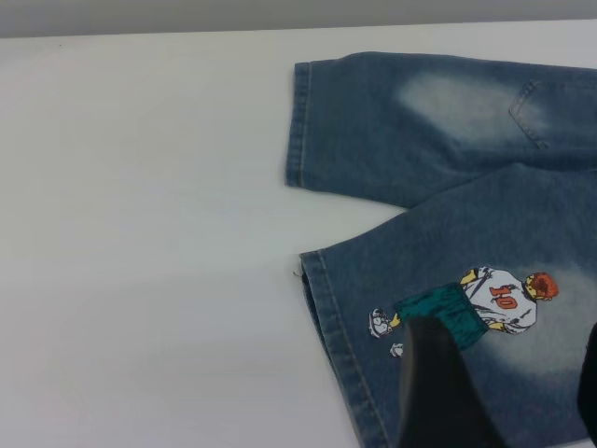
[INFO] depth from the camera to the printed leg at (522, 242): 20 in
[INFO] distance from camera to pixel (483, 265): 19 in
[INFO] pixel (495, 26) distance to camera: 29 in
